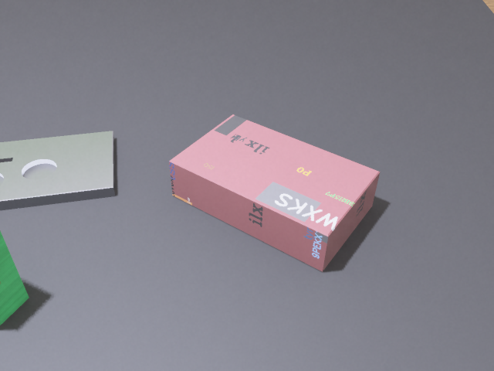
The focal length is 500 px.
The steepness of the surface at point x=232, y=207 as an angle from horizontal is 90 deg.
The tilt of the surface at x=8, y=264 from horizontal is 90 deg.
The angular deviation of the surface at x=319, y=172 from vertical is 90 deg.
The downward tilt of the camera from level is 40 deg.
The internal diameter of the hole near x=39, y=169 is 2.6 cm.
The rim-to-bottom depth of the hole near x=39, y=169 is 0.4 cm.
